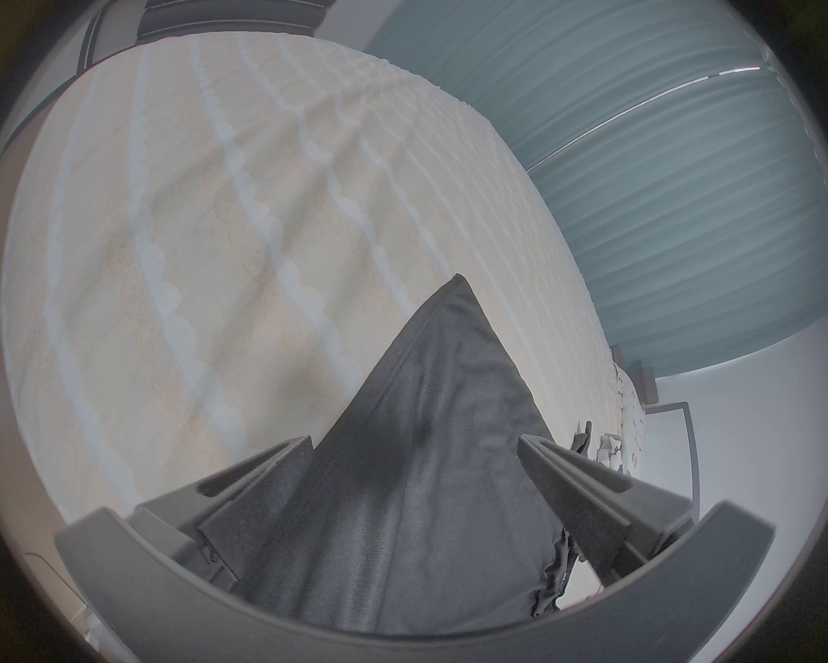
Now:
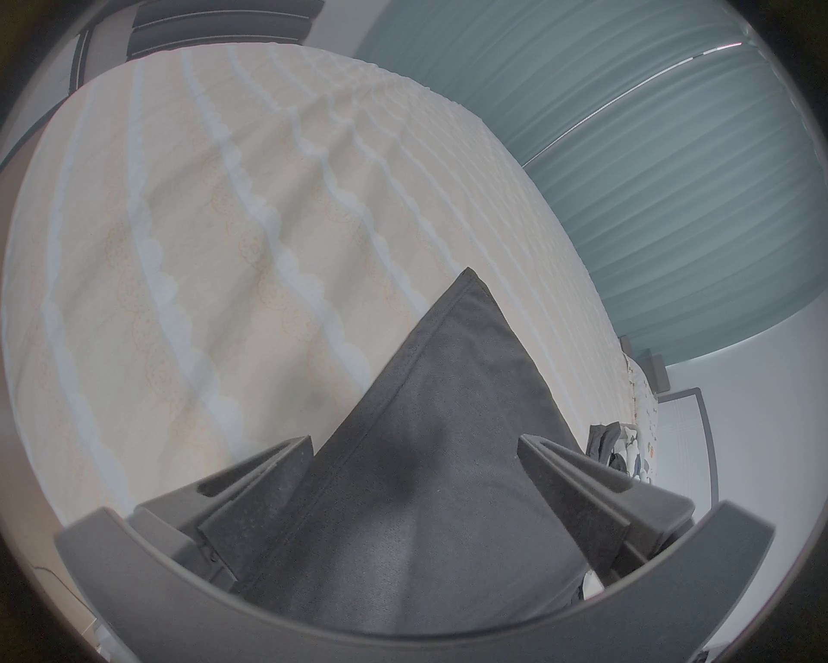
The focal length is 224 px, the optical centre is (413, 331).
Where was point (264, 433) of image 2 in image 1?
[264, 441]
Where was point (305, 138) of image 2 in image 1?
[310, 141]
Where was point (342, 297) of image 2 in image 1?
[341, 311]
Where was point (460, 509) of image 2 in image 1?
[442, 512]
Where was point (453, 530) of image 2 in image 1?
[434, 531]
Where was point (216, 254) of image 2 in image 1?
[219, 265]
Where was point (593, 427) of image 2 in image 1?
[577, 436]
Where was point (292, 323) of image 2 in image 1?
[292, 337]
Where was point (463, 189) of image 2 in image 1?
[466, 197]
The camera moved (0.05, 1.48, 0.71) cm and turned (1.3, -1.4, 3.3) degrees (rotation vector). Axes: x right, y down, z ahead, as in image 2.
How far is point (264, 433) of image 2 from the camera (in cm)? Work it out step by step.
Match in image 1: (264, 441)
Lens distortion: too large to triangulate
Depth ≈ 9.3 cm
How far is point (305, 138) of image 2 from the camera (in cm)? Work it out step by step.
Match in image 1: (310, 141)
Lens distortion: too large to triangulate
Depth ≈ 16.2 cm
